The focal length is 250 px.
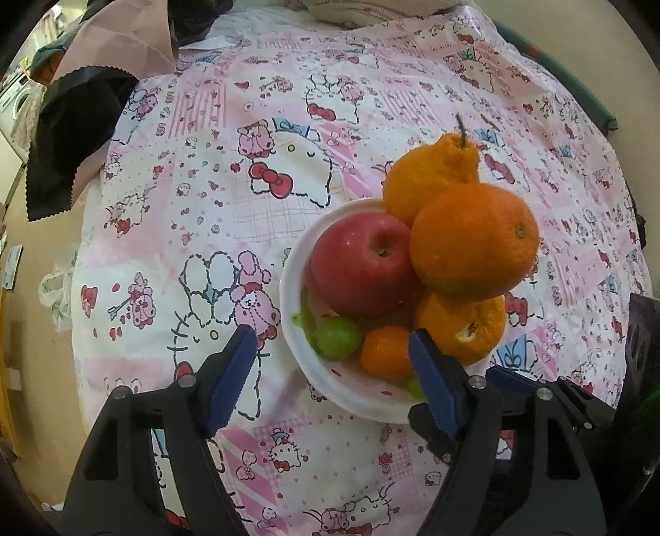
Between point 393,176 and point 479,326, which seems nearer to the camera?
point 479,326

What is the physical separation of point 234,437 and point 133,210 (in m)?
0.242

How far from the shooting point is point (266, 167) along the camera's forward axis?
25.4 cm

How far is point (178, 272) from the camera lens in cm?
19.4

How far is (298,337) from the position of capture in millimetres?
176

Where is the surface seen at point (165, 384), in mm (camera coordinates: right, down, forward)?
(-134, 96, 155)

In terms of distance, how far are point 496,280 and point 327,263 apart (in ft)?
0.352

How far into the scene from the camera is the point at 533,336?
0.219 metres

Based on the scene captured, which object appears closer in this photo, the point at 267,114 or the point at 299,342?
the point at 299,342

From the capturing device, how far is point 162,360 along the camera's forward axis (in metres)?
0.162

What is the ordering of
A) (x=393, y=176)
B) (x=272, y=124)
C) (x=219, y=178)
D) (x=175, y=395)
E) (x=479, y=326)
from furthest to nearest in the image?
(x=272, y=124) > (x=219, y=178) > (x=393, y=176) > (x=479, y=326) > (x=175, y=395)

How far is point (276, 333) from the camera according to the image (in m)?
0.188

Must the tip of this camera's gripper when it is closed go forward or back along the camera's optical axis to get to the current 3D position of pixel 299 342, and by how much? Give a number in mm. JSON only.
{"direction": "forward", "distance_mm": 43}

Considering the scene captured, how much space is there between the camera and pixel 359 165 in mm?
279

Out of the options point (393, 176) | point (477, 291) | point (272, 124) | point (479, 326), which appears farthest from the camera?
point (272, 124)

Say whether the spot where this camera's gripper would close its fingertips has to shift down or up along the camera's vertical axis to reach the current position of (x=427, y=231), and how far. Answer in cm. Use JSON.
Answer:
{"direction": "up", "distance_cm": 5.3}

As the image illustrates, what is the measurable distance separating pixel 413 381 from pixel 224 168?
10.71 inches

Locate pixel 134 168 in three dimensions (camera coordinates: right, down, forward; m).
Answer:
(-0.242, -0.117, 0.225)

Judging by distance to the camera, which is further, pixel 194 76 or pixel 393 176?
pixel 194 76

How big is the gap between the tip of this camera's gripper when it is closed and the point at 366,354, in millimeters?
56

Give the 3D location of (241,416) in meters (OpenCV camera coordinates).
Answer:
(-0.068, 0.113, 0.156)

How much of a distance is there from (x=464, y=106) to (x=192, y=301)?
21.02 inches

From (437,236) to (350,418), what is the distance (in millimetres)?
148

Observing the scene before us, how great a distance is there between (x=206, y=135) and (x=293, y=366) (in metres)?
0.280

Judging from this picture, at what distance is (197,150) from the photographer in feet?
0.811

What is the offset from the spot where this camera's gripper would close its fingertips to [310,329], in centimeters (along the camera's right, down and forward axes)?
(-1.6, 1.5, 5.8)

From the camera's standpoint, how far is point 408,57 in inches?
17.75
